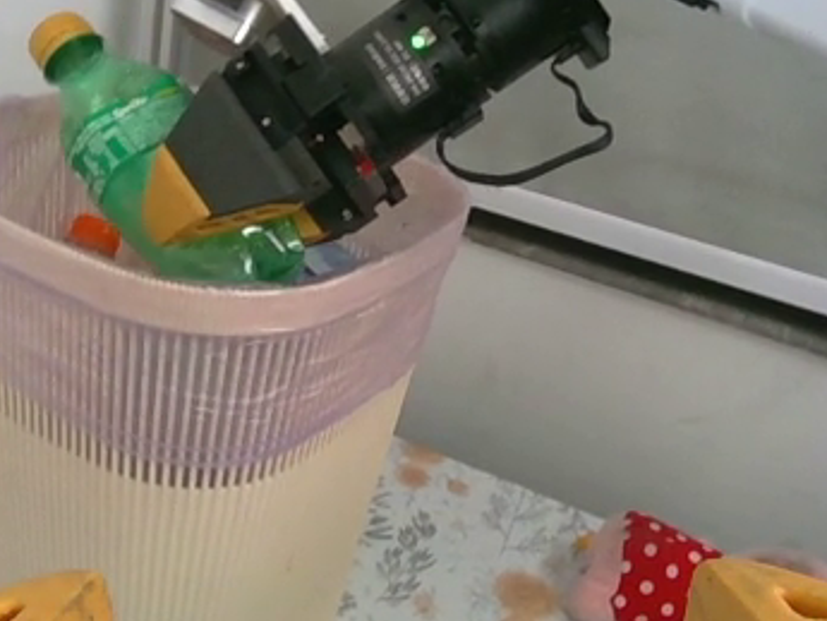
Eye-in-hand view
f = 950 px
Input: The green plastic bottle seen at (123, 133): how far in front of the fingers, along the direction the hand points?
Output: 30.8 centimeters forward.
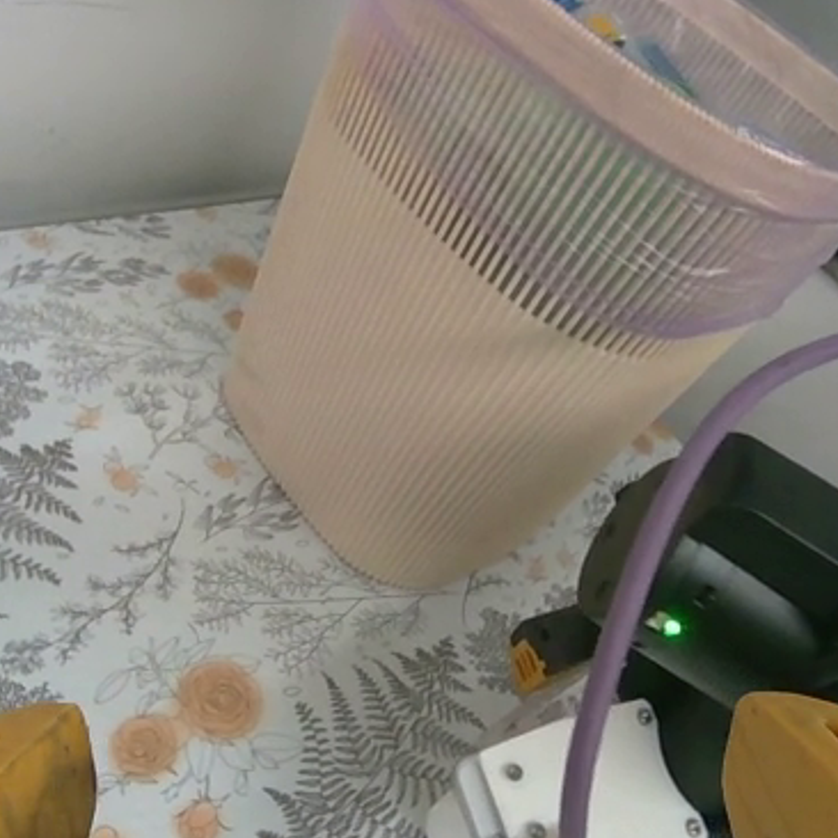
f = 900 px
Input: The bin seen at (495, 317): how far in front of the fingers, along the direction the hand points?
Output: 27.9 centimeters forward.
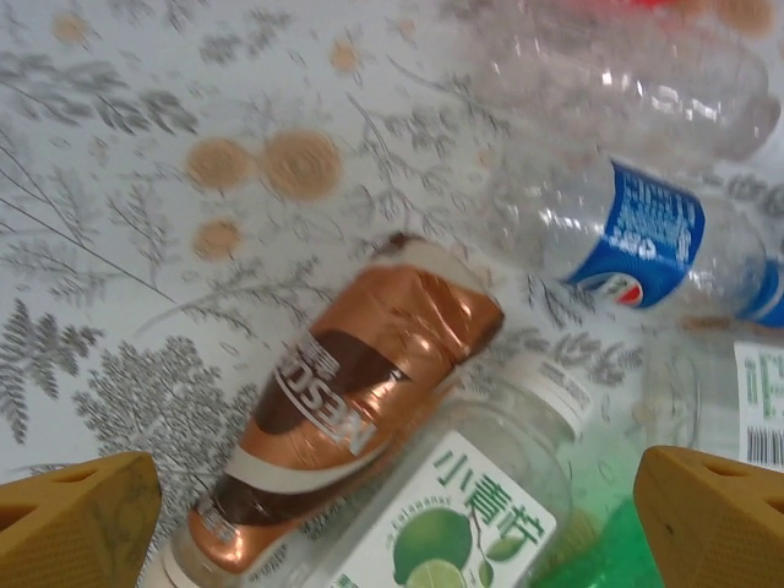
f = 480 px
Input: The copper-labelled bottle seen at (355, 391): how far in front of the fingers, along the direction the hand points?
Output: 6.3 centimeters forward.
